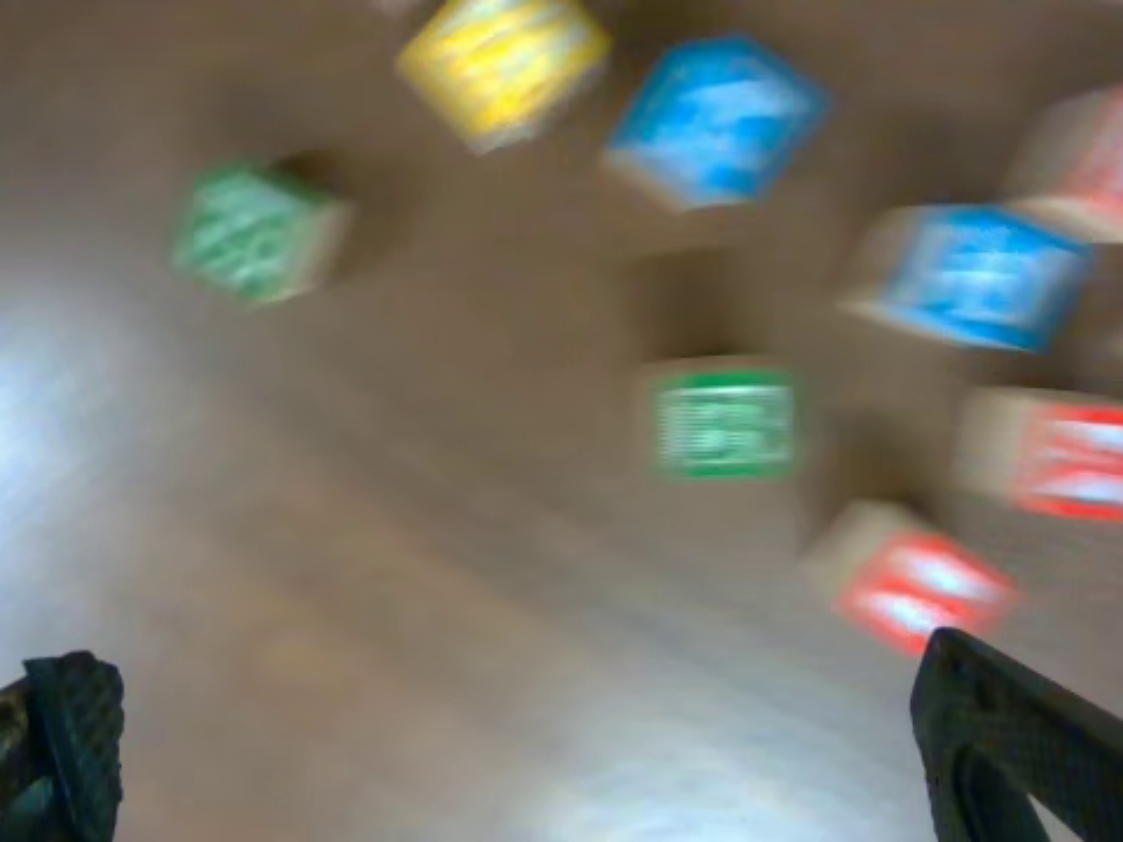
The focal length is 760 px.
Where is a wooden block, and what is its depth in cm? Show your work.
Position in the image: (906, 583)
Edges: (875, 631), (939, 534)
Span in the image = √((939 - 875)² + (631 - 534)²) = 116 px
True span ≈ 3.3 cm
Depth = focal length × true span / span in the image = 760 × 3.3 / 116 = 21.6 cm
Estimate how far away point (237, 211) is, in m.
0.210
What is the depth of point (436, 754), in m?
0.276
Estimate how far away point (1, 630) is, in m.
0.283
